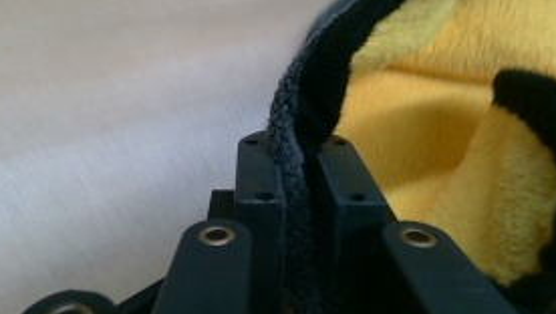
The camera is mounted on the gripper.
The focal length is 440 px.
Depth comparison between point x=152, y=65 and point x=200, y=234: which is farther? -> point x=152, y=65
Estimate depth: point x=514, y=35. -> about 19cm
Please compare point x=135, y=73 and point x=226, y=228 and say which is nearer to the camera. -> point x=226, y=228
How do point x=283, y=5 and point x=115, y=178 compare, which is closer to the camera? -> point x=115, y=178
For the log: distance between point x=152, y=65 and point x=283, y=5? -> about 6cm
Give the 3D distance separating point x=200, y=234 and point x=514, y=35. -> about 17cm
